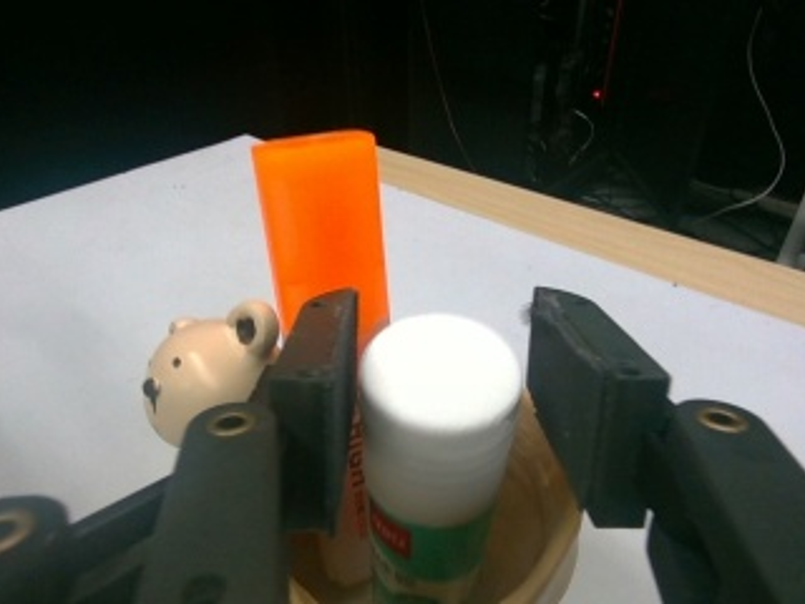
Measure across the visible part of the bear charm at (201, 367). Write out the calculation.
True span ≈ 2.8 cm
Opposite edges: (144, 405), (276, 318)
Apparent span = √((276 - 144)² + (405 - 318)²) = 158 px
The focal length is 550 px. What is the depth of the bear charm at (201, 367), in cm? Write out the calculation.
Depth = focal length × true span / apparent span = 550 × 2.8 / 158 = 9.7 cm
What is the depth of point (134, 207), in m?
0.39
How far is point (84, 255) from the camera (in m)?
0.34
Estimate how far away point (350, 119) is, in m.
1.41
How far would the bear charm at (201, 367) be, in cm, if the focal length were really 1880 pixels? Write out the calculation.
Depth = focal length × true span / apparent span = 1880 × 2.8 / 158 = 33.3 cm
